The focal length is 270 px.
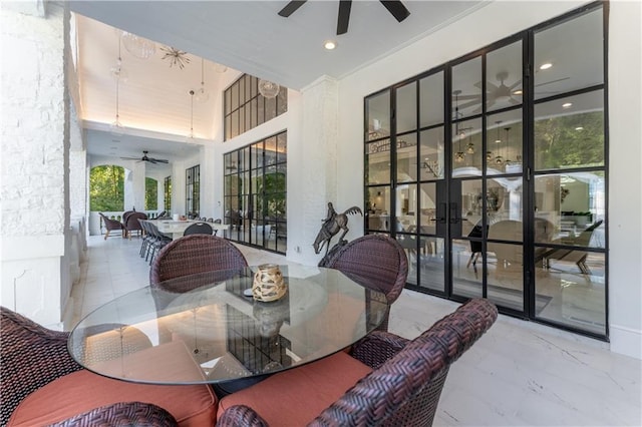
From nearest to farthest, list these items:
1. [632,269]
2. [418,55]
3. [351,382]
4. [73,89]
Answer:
[351,382] → [632,269] → [418,55] → [73,89]

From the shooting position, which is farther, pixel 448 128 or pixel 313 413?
pixel 448 128

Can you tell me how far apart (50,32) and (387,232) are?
405 cm

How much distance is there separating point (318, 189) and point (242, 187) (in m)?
3.80

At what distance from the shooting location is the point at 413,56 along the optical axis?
3576 mm

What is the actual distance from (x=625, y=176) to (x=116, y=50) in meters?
9.79

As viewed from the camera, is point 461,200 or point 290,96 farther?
point 290,96

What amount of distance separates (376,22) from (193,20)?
2.17 meters

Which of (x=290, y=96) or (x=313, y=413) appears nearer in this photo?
(x=313, y=413)

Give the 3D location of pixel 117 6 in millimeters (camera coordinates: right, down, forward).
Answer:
(-2208, -2251, 2945)

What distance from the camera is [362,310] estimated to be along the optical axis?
1.42m

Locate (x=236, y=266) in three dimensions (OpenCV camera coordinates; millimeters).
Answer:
(-660, 410, 2111)

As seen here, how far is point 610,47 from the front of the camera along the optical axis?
2.16 m

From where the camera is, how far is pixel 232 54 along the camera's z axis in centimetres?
391

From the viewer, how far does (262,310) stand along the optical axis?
1382mm

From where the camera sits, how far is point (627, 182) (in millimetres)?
2080

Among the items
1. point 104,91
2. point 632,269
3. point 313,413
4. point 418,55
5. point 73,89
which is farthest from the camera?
point 104,91

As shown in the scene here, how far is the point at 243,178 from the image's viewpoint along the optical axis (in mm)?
7719

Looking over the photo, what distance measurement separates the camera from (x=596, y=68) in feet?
7.48

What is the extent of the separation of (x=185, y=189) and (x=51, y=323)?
34.7 ft

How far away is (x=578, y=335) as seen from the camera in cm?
231

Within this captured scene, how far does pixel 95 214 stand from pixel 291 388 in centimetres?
1307

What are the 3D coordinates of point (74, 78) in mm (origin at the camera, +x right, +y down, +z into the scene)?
(-4561, -2499, 5020)
